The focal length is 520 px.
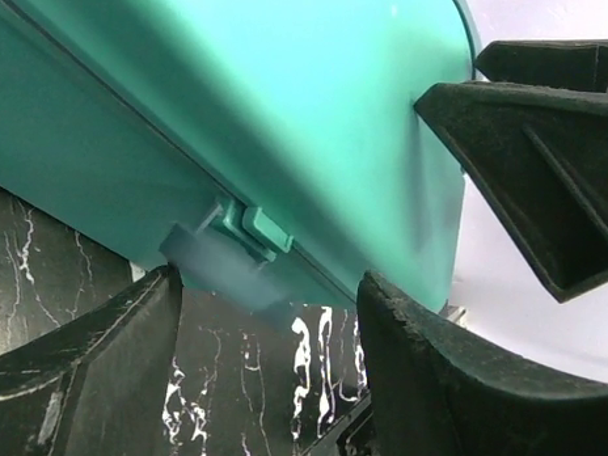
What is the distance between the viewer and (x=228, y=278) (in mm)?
146

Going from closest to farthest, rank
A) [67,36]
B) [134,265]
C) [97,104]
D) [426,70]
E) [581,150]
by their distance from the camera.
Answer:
[67,36] < [97,104] < [581,150] < [426,70] < [134,265]

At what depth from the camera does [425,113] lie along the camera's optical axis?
177 millimetres

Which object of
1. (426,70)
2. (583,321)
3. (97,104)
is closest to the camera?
(97,104)

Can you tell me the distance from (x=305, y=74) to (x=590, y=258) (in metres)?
0.107

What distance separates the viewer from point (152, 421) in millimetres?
115

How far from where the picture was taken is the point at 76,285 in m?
0.238

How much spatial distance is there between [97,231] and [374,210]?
12.7 centimetres

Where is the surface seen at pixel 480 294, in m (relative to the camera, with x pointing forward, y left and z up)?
(0.766, -0.256, -0.096)

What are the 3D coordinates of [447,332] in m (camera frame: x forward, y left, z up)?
(0.096, -0.026, -0.019)

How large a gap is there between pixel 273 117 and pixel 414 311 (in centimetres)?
5.2

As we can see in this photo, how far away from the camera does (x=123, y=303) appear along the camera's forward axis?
0.107 meters

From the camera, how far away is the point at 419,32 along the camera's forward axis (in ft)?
0.618

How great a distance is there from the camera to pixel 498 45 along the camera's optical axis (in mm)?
234

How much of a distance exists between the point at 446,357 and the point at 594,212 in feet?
0.327

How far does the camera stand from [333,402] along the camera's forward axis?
45.6cm

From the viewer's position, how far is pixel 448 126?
17.5cm

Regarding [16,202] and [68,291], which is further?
[68,291]

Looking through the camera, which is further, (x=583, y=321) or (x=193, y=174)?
(x=583, y=321)

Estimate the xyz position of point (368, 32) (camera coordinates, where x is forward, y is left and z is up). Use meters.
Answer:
(0.154, -0.019, 0.059)

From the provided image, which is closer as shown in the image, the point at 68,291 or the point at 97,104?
the point at 97,104

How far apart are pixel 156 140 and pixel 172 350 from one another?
0.056 m
